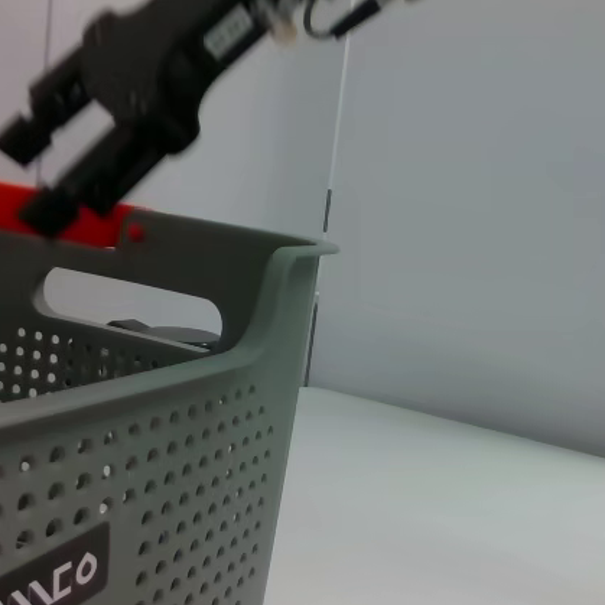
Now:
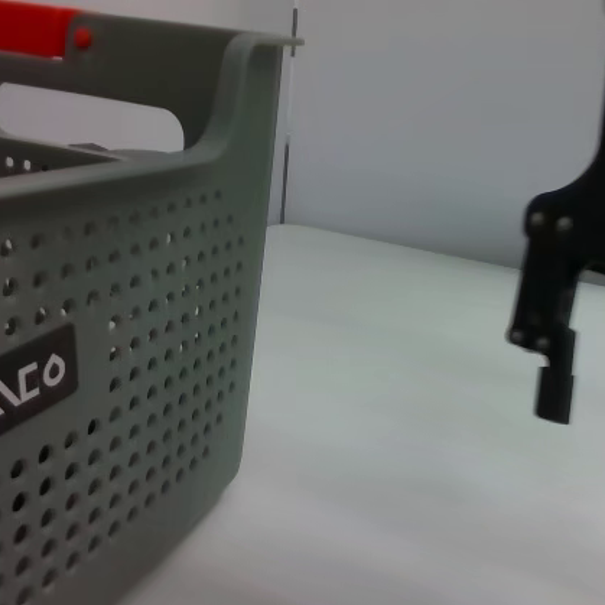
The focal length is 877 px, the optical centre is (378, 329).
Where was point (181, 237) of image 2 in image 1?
[215, 432]
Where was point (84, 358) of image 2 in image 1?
[115, 555]
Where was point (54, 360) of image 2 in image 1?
[87, 558]
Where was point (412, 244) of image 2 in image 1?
[433, 411]
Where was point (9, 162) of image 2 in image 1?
[55, 339]
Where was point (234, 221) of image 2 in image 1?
[265, 413]
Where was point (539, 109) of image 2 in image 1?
[559, 287]
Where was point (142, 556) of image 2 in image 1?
out of view
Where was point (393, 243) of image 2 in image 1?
[415, 409]
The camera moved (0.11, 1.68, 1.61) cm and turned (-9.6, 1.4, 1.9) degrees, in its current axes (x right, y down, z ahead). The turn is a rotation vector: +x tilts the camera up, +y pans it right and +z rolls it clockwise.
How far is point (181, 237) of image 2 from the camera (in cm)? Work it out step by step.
Match in image 1: (215, 432)
Lens distortion: small
Corrected for the turn = (215, 432) rotated by (9.6, -1.4, -1.9) degrees = (195, 290)
Disparity in y = 290 - 237 = 53 px
Pixels from centre = 290 - 329 = -39 px
Depth = (focal length * move down - pixels from centre * move ahead) / disparity = (877 * 1.68 - (-39) * 1.61) / 53 = (1473.36 - (-62.79)) / 53 = 1536.15 / 53 = 29.0 cm
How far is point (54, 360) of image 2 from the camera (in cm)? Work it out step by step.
Match in image 1: (87, 558)
Lens distortion: small
Corrected for the turn = (87, 558) rotated by (9.6, -1.4, -1.9) degrees = (77, 417)
Disparity in y = 417 - 360 = 57 px
Pixels from centre = 417 - 329 = 88 px
Depth = (focal length * move down - pixels from centre * move ahead) / disparity = (877 * 1.68 - 88 * 1.61) / 57 = (1473.36 - 141.68) / 57 = 1331.68 / 57 = 23.4 cm
